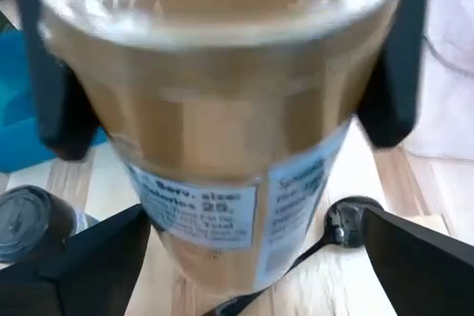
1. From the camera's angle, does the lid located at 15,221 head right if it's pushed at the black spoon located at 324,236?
Yes
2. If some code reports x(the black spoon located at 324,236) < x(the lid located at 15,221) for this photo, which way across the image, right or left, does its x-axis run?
Left
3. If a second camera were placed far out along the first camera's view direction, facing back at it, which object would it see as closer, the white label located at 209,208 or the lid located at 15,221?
The lid
